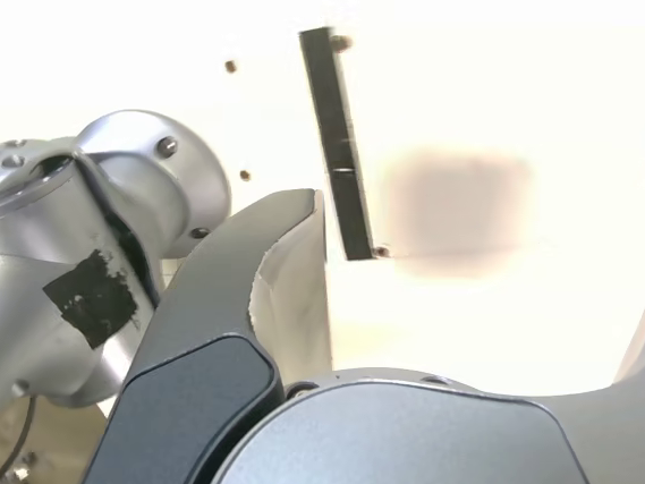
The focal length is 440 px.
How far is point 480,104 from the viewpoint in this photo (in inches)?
9.46

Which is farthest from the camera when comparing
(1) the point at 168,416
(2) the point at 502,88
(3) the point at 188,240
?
(3) the point at 188,240

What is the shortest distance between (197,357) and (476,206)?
0.238 meters

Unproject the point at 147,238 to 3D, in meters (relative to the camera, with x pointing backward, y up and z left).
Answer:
(-0.231, 0.002, 0.092)

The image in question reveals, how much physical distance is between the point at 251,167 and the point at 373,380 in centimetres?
23.3

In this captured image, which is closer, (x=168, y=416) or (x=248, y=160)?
(x=168, y=416)

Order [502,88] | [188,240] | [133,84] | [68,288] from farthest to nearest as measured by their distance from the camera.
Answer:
[188,240]
[133,84]
[502,88]
[68,288]

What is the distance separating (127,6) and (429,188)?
0.199m

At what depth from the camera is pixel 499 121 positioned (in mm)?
244

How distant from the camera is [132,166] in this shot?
252 millimetres

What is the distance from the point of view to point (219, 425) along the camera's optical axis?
0.061 meters

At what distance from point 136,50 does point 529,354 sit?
0.339m

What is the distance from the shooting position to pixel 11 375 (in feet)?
0.553

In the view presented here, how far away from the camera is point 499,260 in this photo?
294mm

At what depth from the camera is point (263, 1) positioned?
0.738 feet

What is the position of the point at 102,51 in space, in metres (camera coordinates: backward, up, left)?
(-0.249, 0.109, 0.126)

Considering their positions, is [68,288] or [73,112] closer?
[68,288]

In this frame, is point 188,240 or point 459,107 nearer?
point 459,107

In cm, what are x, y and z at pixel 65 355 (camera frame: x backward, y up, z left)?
(-18.6, -4.8, 10.9)

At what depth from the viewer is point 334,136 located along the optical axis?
0.260 metres

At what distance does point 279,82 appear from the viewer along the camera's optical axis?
24.6 cm

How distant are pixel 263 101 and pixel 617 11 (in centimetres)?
18.3

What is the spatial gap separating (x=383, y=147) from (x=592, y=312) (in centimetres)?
19.1
